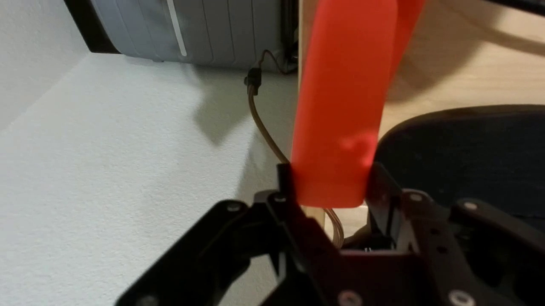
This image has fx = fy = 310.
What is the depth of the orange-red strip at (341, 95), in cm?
14.3
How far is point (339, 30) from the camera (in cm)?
12.9
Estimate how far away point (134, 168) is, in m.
0.66
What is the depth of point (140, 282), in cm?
8.3
